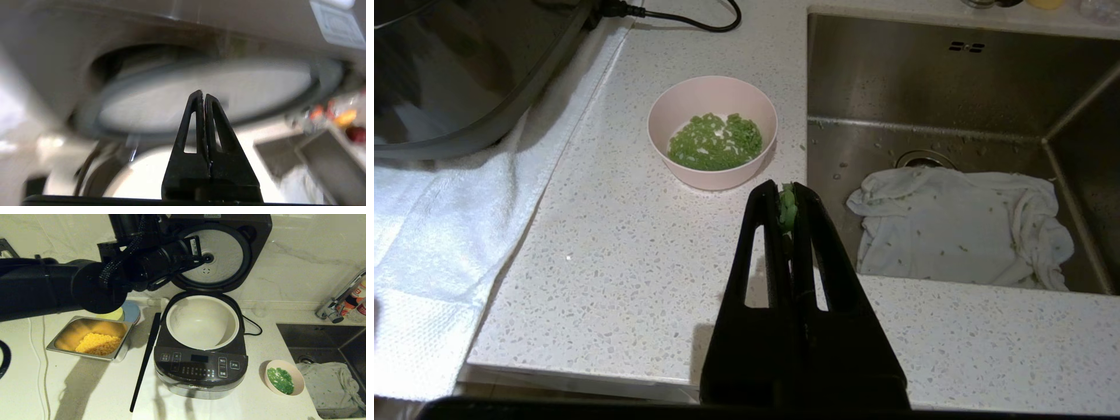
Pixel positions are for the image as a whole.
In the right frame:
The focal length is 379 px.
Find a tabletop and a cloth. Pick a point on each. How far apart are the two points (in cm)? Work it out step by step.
Tabletop: pixel (607, 281), depth ≈ 30.0 cm
Cloth: pixel (962, 228), depth ≈ 55.1 cm
Difference in the image plane ≈ 42.5 cm
Depth difference = 55.1 - 30.0 = 25.1 cm
Distance = sqrt(difference in the image plane^2 + depth difference^2) = sqrt(42.5^2 + 25.1^2) = 49.4 cm
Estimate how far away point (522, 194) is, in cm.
33.7
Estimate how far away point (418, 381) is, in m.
0.259
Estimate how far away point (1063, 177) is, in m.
0.611
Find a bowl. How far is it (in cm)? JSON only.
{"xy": [712, 132], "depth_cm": 37.8}
